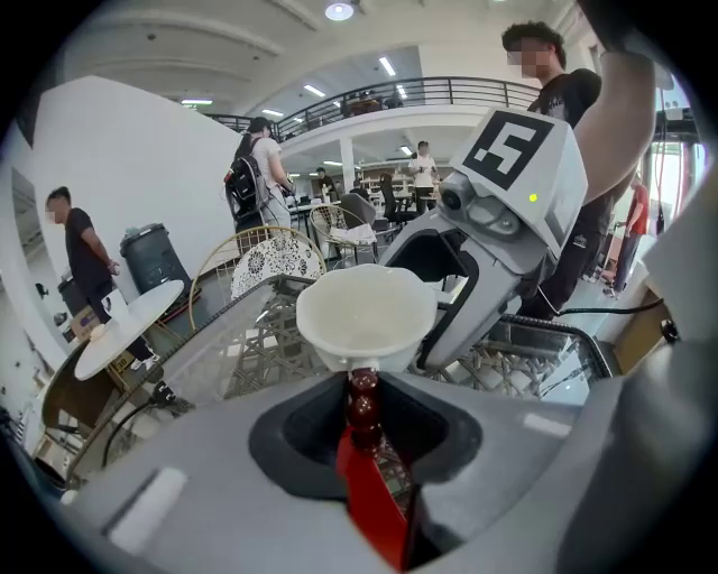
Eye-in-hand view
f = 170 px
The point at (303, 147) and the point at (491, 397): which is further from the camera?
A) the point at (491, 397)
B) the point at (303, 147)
B
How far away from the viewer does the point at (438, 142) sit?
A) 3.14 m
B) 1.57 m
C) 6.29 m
A
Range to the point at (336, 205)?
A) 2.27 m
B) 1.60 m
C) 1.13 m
B
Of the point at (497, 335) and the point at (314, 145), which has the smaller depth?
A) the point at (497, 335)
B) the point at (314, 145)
A
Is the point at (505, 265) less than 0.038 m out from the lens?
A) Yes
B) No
B
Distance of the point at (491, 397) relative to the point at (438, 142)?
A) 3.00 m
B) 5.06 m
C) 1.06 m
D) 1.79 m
B
